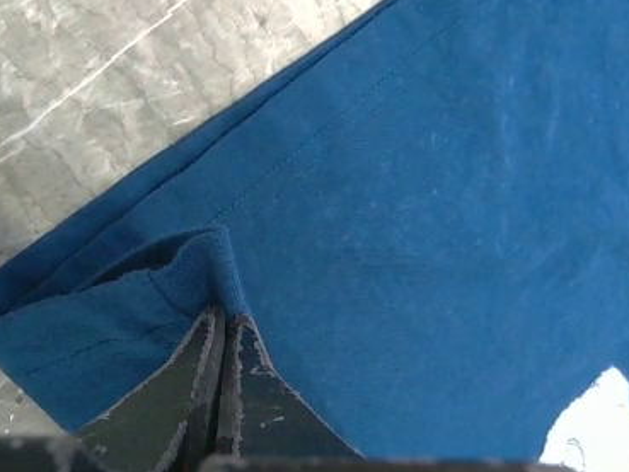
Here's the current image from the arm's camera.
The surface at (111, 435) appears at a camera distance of 7.8 cm.
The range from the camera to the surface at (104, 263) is 17.8 cm.
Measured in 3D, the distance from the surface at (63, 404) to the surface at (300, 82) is 11.5 cm.
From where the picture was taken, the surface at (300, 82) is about 20.1 cm away.
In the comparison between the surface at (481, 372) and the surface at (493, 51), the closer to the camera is the surface at (493, 51).
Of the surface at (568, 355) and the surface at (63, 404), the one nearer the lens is the surface at (63, 404).
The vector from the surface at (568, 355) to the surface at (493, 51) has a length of 17.8 cm.
